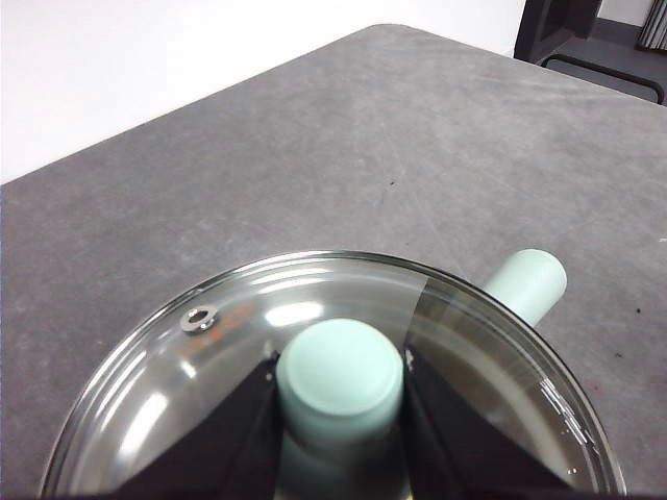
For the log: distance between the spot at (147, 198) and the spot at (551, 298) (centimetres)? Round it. The distance from the spot at (147, 198) to the spot at (551, 298) is 38 cm.
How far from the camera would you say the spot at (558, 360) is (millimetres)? The range from the camera to the spot at (558, 360) is 145 mm.
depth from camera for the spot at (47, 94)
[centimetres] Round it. The range from the camera to the spot at (47, 94) is 46 cm.
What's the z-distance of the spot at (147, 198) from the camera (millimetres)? The distance between the lens and the spot at (147, 198) is 462 mm.
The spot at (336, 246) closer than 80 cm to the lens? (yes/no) yes
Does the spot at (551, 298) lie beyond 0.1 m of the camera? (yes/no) yes
